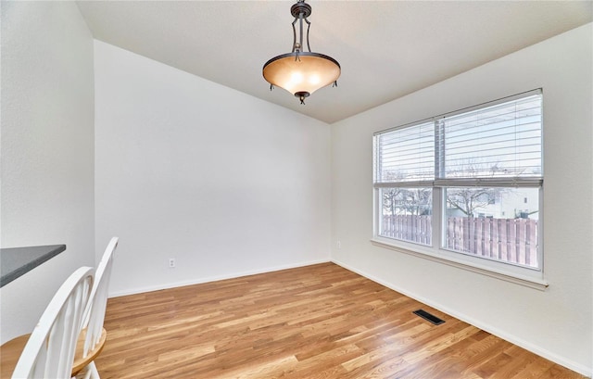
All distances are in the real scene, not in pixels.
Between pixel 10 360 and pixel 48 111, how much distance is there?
5.78ft

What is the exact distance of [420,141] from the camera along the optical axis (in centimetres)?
302

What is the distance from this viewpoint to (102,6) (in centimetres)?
242

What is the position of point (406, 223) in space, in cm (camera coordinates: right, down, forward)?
(143, 45, 328)

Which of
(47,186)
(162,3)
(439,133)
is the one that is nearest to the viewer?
(47,186)

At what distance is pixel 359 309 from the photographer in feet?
9.07

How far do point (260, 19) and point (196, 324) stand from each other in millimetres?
2910

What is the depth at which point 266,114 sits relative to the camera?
4.02 m

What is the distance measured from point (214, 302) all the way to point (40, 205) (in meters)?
1.86

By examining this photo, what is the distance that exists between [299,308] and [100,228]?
8.38 ft

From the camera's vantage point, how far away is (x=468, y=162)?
2.50 meters

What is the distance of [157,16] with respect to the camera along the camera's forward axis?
244cm

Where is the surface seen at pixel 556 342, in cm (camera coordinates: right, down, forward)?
(196, 115, 190)

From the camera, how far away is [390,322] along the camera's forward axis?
2.47 m

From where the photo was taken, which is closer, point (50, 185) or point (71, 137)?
point (50, 185)

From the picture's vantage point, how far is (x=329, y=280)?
363 cm

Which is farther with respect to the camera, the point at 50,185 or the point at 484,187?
the point at 484,187

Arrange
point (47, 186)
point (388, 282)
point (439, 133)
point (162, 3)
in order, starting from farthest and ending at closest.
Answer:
point (388, 282) > point (439, 133) > point (162, 3) > point (47, 186)

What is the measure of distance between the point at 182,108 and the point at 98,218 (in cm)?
171

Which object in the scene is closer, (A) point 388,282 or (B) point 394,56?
(B) point 394,56

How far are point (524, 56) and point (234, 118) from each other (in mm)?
3284

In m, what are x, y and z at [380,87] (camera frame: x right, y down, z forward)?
(0.99, -1.21, 2.99)

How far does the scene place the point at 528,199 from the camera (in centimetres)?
212
